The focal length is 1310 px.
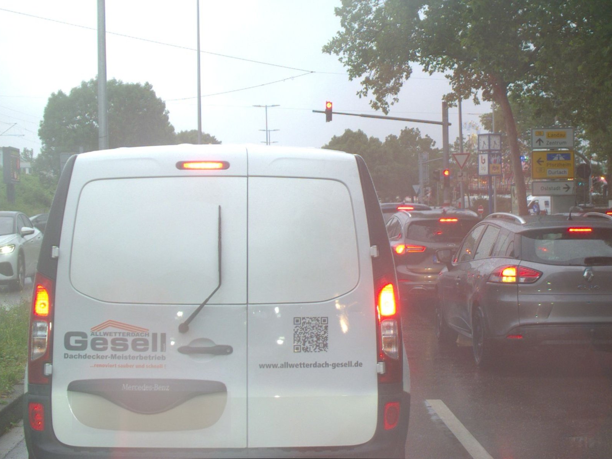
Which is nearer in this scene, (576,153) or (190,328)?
(190,328)

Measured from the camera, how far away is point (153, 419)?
5587 mm

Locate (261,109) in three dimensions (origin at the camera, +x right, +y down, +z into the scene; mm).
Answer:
(-193, -514, 5633)

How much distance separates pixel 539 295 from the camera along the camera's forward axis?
1153 cm

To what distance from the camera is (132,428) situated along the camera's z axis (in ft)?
18.4

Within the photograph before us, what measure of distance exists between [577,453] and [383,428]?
6290 millimetres

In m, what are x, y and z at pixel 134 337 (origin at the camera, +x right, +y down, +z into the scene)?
(-0.74, 0.46, 5.59)

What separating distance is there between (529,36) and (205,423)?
4005 cm

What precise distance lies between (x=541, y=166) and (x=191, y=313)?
38.9m

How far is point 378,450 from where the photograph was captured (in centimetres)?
563

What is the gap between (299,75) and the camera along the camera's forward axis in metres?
5.57

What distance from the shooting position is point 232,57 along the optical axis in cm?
558

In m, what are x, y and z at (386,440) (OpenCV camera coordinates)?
(0.35, 0.90, 5.64)

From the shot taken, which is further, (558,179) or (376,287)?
(558,179)

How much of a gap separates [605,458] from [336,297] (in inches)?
257

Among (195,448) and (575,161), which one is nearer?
(195,448)

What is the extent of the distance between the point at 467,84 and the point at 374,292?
159ft

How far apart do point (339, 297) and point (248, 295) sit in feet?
1.30

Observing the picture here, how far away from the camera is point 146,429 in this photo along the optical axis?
554 cm

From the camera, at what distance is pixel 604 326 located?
11399mm

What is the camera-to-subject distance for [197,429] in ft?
18.1
